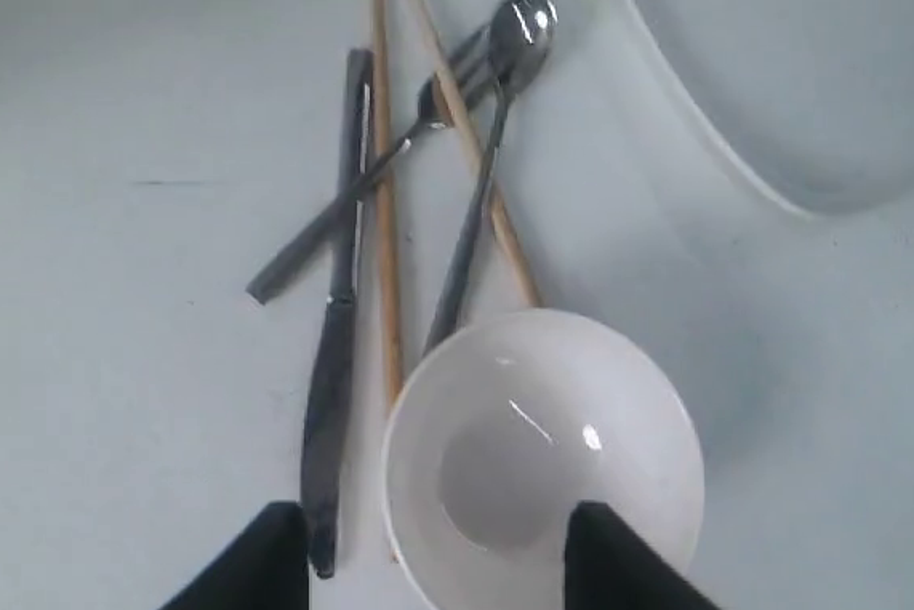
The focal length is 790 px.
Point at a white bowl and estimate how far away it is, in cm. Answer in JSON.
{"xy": [535, 415], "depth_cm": 29.1}
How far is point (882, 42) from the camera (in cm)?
41.7
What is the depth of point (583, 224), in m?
0.34
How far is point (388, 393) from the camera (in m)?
0.29
